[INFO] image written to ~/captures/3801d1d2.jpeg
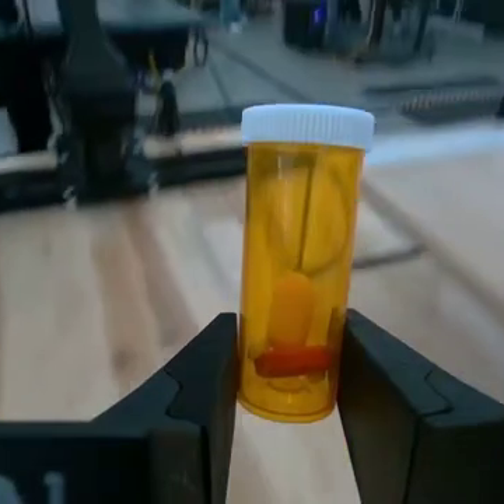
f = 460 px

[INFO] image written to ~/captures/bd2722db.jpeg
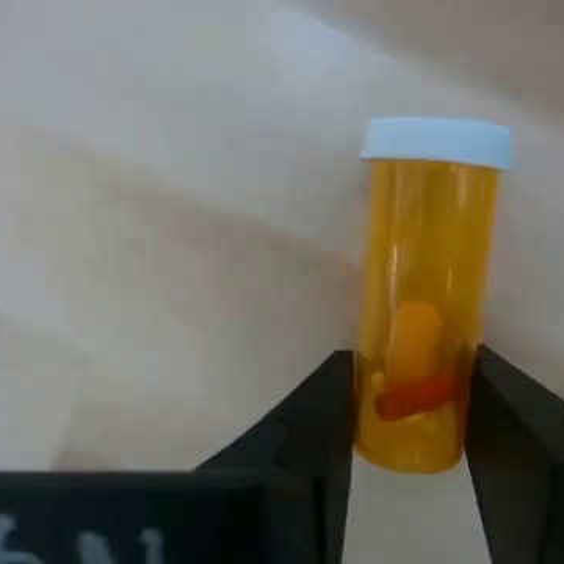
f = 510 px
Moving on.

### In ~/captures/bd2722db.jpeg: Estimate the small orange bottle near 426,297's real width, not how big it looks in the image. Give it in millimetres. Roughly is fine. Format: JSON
{"result_mm": 22}

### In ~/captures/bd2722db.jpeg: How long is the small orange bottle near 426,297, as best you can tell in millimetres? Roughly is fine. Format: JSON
{"result_mm": 63}

